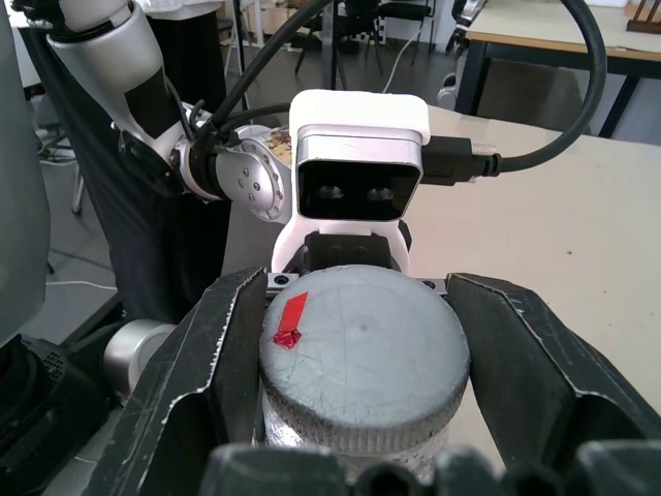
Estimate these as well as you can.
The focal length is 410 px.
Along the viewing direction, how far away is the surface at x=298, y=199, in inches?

5.9 in.

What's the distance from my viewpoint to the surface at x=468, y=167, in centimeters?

15.9 cm.

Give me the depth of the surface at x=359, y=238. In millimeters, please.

166 mm.

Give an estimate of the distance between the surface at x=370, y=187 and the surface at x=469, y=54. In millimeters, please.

1136 mm.

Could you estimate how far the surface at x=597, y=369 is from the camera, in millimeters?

62 mm.

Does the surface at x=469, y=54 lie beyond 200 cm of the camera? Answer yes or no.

No.

